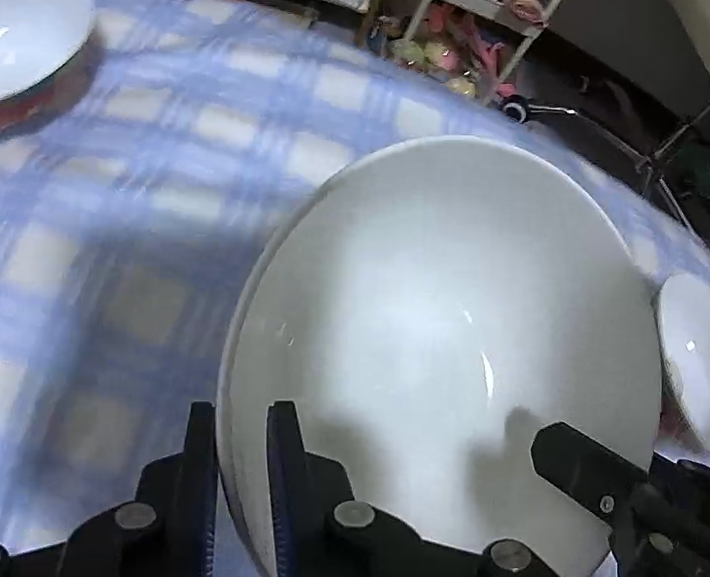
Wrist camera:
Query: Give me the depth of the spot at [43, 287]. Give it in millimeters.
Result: Around 178 mm.
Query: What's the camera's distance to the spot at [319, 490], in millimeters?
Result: Around 86 mm.
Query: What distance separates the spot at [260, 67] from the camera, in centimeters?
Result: Around 26.6 cm.
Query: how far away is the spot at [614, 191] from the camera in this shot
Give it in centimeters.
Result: Around 35.7 cm.
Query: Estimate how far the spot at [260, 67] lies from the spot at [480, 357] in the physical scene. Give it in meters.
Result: Around 0.198 m.
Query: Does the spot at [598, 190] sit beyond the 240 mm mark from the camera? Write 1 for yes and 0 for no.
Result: 1
